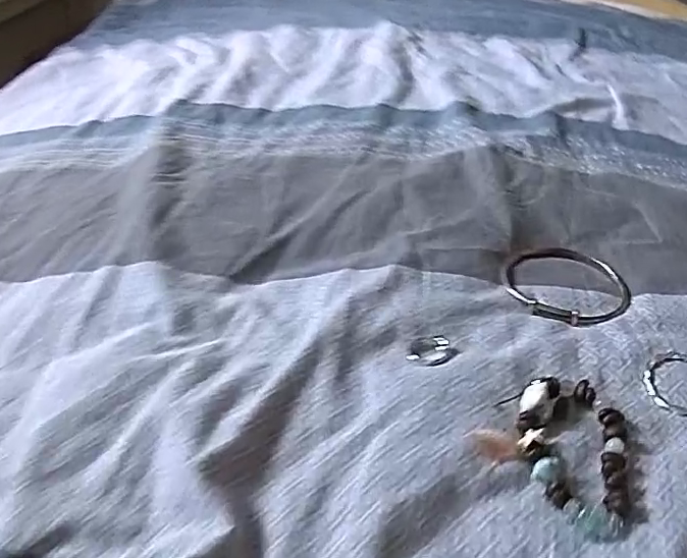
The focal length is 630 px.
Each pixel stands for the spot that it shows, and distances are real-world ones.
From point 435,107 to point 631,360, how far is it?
1.126ft

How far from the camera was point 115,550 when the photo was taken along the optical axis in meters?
0.217

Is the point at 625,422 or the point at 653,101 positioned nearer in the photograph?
the point at 625,422

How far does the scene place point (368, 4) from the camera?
97.6cm

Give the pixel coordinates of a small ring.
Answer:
[432, 351]

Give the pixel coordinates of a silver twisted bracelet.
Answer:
(685, 387)

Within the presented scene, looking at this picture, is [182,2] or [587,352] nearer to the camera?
[587,352]

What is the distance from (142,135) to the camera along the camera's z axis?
0.548 meters

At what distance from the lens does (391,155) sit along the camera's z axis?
47.3 cm

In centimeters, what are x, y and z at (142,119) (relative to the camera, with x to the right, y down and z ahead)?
(-20.4, -16.4, 59.0)

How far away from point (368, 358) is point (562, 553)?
0.418ft

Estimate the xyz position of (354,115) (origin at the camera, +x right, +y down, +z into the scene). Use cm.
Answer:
(0.3, -14.5, 54.7)

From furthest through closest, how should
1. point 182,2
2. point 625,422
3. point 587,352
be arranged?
point 182,2 → point 587,352 → point 625,422

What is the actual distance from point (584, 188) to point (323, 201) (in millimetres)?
183

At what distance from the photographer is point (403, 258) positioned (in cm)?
35.7

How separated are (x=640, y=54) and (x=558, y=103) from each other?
0.327m

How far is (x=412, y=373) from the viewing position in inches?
11.03

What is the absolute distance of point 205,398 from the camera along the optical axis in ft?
0.902

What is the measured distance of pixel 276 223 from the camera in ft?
1.320

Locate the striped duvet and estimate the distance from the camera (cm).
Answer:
(211, 370), 29.3 cm

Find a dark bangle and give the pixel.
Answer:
(568,283)

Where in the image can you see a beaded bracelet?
[583, 461]
